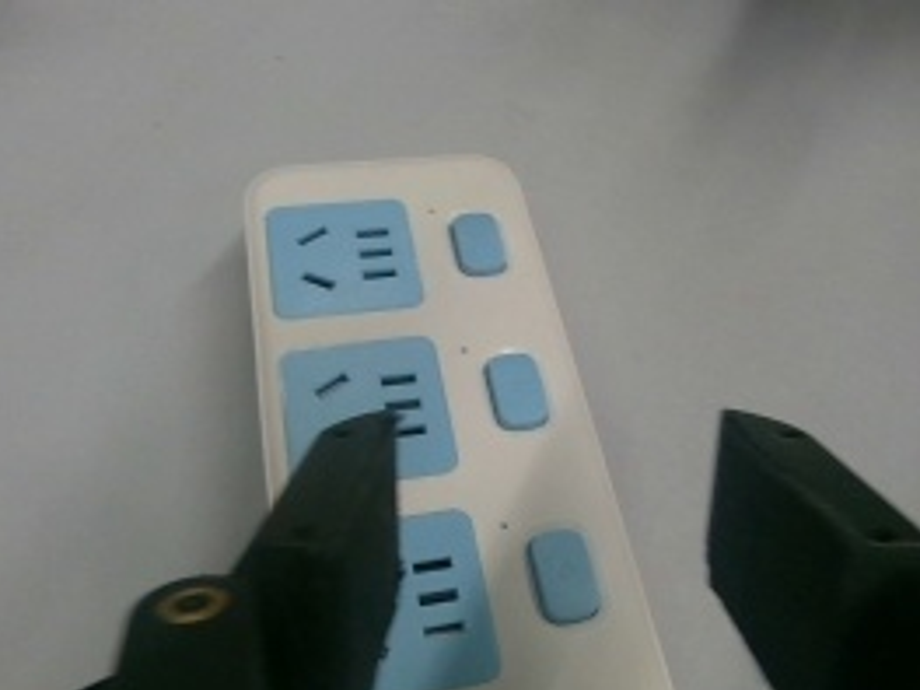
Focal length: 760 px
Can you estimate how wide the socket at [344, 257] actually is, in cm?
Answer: Maybe 3 centimeters.
